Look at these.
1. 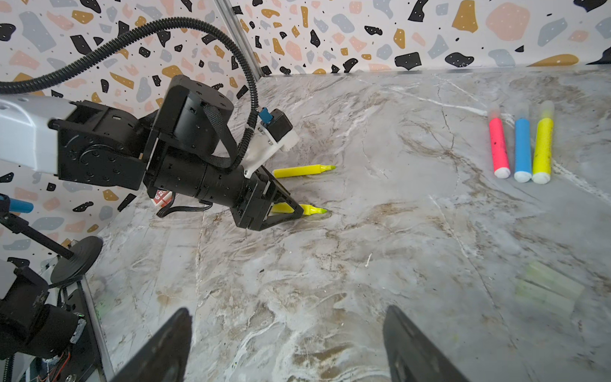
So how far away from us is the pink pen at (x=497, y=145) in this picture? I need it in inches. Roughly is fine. I'd estimate 14 inches.
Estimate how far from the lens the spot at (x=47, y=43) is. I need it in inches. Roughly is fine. Maybe 20 inches.
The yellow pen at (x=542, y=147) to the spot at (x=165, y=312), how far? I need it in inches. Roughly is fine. About 22 inches.
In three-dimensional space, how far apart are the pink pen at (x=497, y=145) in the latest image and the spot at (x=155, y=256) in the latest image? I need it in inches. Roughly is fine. Looks like 23 inches.
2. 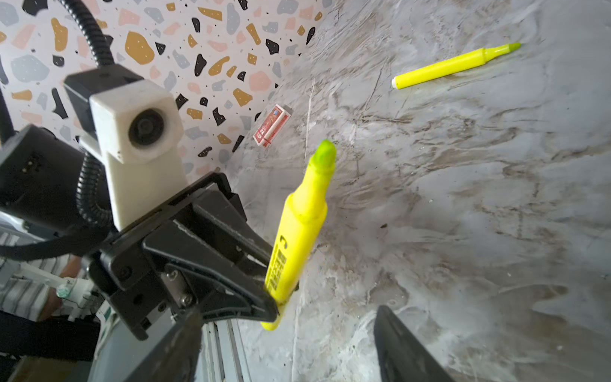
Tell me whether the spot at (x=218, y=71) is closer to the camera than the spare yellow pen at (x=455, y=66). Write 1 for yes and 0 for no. 0
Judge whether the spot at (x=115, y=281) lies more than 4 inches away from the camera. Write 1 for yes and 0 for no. 1
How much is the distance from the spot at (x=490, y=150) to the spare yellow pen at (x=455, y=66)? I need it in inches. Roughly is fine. Somewhere around 4 inches.
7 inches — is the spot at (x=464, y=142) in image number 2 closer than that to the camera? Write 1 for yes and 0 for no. 0
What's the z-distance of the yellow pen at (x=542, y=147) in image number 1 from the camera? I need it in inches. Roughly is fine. The camera is 13 inches from the yellow pen at (x=542, y=147) in image number 1.
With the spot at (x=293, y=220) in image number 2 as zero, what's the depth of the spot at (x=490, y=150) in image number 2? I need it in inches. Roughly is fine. Around 5 inches deeper.
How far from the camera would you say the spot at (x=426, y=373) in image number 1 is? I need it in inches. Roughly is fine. That's 3 inches.
